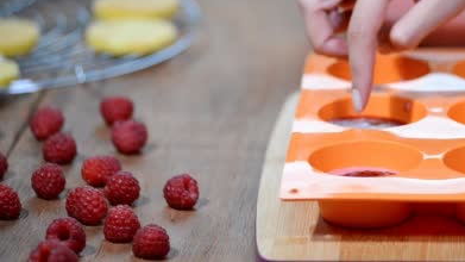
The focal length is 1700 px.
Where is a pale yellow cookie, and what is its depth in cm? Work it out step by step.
Location: (130, 36)
Endpoints: (86, 37), (177, 33)
Apparent span = √((177 - 86)² + (37 - 33)²) = 91 px
Real span ≈ 6.8 cm
Depth = focal length · real span / apparent span = 1700 · 6.8 / 91 = 127.0 cm
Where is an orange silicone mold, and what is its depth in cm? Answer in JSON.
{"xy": [441, 138], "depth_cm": 98.7}
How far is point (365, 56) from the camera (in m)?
0.980
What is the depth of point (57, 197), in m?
1.039
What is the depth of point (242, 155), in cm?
110.8
